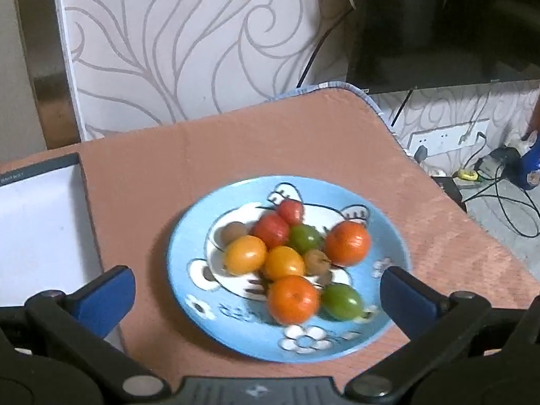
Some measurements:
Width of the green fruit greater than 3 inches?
No
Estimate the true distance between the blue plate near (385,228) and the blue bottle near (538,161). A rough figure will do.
About 40 inches
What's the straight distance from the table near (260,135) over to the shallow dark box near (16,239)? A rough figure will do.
About 13 inches
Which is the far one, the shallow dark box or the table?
The table
